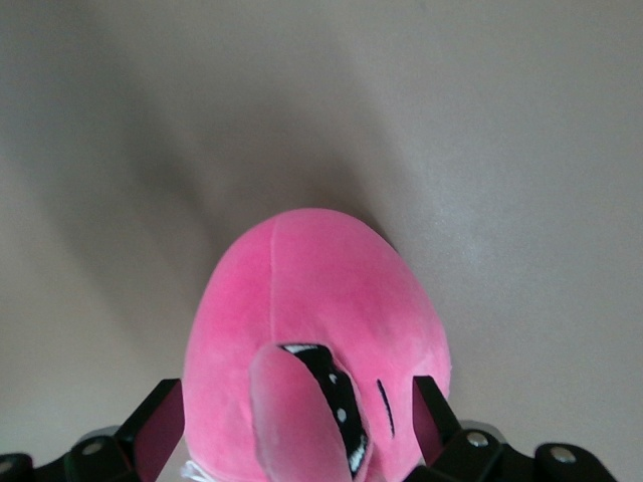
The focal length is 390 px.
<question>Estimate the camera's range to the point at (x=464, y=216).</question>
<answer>27 cm</answer>
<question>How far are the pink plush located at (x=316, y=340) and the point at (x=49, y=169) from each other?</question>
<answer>28 cm</answer>
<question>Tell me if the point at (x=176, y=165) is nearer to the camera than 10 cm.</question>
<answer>nope</answer>
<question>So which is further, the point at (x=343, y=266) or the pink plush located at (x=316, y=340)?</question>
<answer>the point at (x=343, y=266)</answer>
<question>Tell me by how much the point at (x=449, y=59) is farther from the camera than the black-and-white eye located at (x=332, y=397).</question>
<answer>11 cm</answer>
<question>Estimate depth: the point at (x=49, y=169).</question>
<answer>31 cm</answer>
